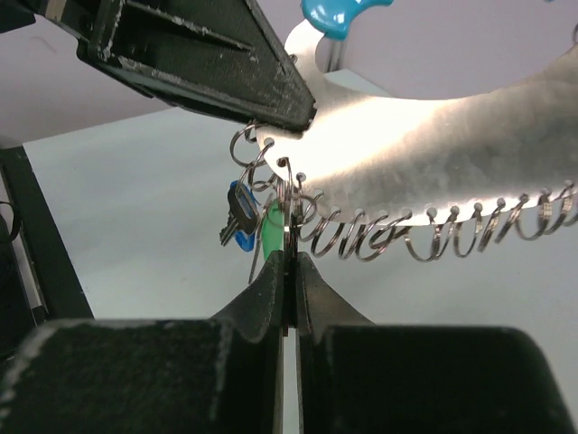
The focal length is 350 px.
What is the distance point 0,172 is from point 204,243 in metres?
0.319

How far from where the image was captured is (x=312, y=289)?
101 millimetres

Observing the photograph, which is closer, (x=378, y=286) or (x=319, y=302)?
(x=319, y=302)

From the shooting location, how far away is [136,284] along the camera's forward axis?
0.391 m

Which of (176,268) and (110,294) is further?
(176,268)

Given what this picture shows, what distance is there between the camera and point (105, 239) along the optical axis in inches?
16.84

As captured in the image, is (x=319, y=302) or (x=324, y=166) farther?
(x=324, y=166)

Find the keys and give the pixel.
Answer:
(239, 220)

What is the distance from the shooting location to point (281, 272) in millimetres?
117

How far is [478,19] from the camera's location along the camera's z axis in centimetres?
59.7

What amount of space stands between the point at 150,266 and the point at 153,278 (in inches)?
0.68

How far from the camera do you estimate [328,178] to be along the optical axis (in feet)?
0.464

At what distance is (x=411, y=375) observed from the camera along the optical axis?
0.032 metres

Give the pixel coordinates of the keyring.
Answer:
[287, 212]

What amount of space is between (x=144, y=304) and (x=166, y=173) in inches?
8.67

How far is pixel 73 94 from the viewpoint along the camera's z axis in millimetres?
580

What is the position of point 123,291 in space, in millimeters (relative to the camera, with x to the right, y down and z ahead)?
(-185, 79, 383)

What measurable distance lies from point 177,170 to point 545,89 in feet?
1.579

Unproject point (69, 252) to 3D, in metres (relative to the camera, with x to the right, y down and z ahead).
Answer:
(-0.262, 0.039, 0.409)
